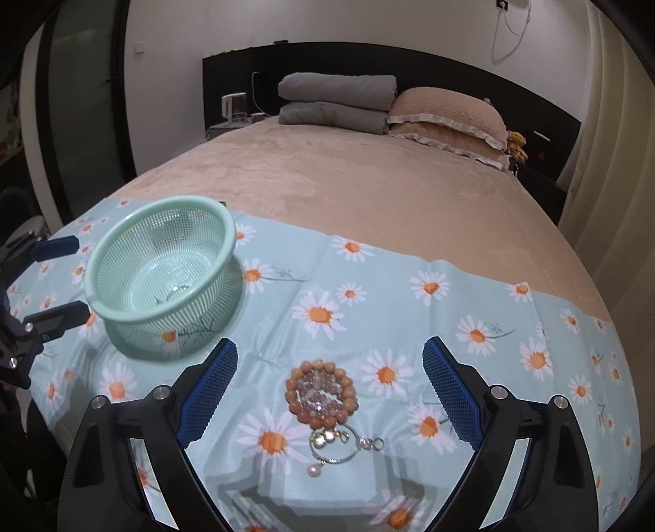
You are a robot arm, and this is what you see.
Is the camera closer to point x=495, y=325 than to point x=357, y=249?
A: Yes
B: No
A
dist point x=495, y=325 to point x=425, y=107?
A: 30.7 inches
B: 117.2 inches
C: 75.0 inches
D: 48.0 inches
D
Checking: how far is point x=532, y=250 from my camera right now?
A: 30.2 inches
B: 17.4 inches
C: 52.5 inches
B
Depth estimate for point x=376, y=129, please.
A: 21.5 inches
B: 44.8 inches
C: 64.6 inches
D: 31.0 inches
B
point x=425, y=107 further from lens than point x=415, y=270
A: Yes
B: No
A
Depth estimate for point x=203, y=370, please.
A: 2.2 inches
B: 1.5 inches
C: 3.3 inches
C
